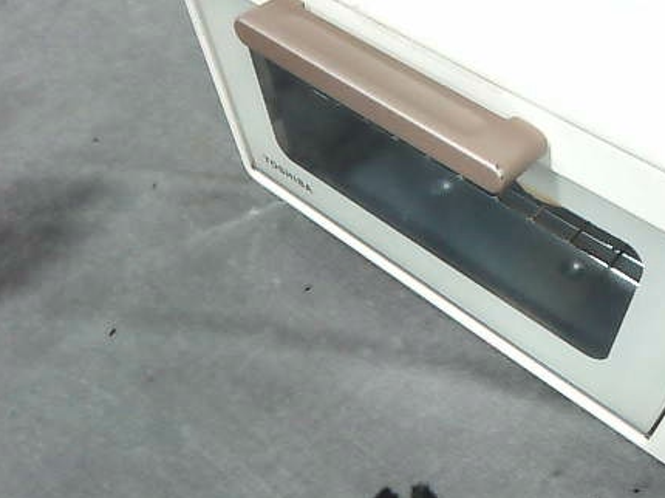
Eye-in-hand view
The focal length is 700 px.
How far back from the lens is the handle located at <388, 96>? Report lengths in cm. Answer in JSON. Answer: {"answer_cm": 26}
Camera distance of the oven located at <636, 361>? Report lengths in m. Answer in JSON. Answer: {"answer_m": 0.31}
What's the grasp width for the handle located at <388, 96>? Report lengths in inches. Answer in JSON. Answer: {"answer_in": 1}
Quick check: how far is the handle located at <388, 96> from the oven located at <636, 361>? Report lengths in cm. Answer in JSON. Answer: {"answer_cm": 16}
